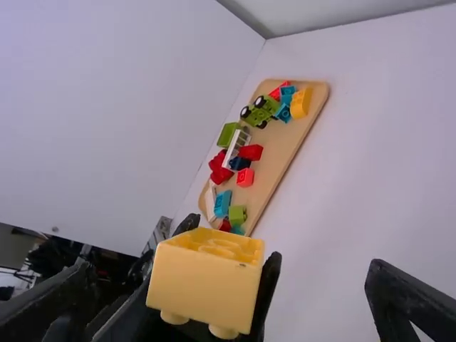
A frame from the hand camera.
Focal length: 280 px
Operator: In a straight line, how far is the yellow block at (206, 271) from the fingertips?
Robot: Approx. 2.0 centimetres.
